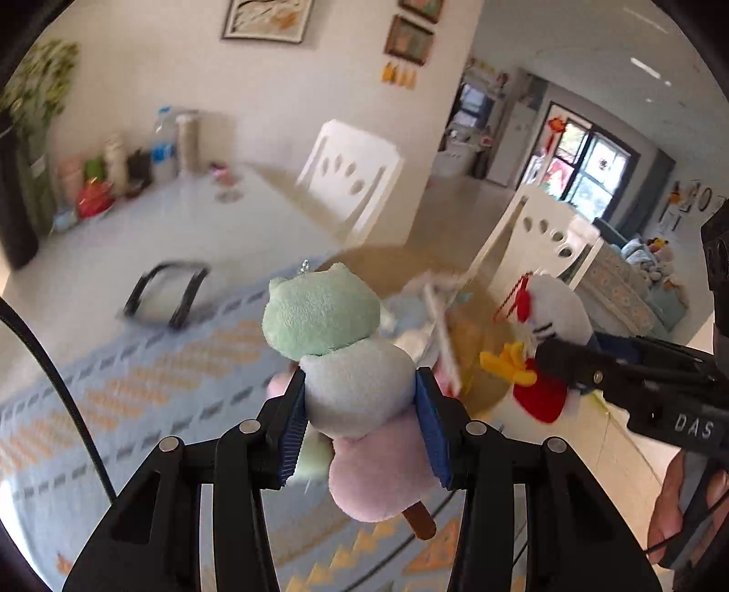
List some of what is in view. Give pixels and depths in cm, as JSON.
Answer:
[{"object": "plush skewer toy", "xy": [351, 364], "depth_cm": 9.9}, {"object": "black-framed stand", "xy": [166, 296], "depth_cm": 33.9}, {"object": "white table", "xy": [205, 218], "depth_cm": 49.8}]

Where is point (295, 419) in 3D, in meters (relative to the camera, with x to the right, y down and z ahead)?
(-0.022, 0.038, 0.085)

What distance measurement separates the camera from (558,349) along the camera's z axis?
0.110m

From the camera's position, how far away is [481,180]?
4.406 metres

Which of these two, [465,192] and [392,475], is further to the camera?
[465,192]

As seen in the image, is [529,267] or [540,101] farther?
[540,101]

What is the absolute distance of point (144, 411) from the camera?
222 mm

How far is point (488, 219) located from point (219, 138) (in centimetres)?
309.9

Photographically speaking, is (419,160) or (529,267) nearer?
(529,267)

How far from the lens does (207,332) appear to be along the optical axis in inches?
12.47

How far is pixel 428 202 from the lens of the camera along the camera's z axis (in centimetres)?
286.2

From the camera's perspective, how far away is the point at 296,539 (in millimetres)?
181

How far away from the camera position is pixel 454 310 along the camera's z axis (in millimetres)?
344

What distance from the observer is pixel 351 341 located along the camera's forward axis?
110 mm

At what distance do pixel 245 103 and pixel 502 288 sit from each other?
3.600 feet

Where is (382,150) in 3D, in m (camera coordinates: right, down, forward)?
(0.051, -0.360, 0.587)

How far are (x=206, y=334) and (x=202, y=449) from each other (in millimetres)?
291

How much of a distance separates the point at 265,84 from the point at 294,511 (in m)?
1.004
